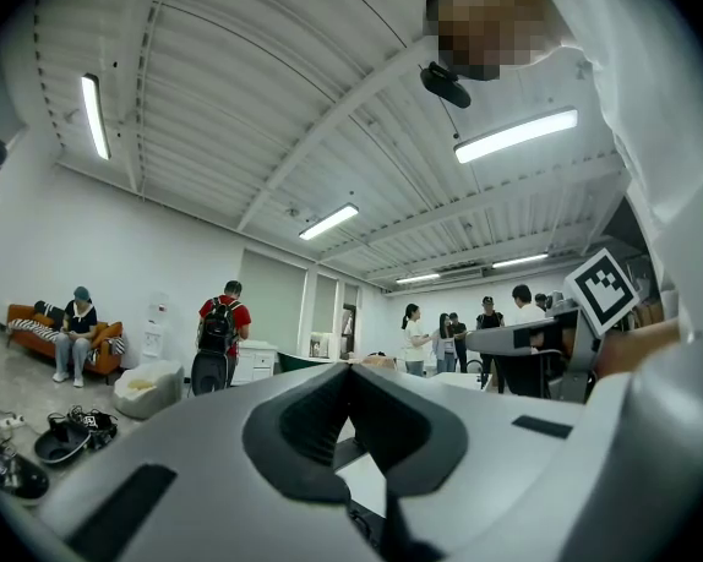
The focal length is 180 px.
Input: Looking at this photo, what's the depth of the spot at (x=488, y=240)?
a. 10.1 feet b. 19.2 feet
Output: a
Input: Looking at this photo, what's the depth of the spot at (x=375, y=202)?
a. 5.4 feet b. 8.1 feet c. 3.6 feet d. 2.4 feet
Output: b
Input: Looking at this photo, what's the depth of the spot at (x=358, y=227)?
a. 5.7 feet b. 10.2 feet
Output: b
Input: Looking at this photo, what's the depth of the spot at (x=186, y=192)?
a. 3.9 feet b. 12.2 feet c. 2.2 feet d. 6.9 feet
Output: d
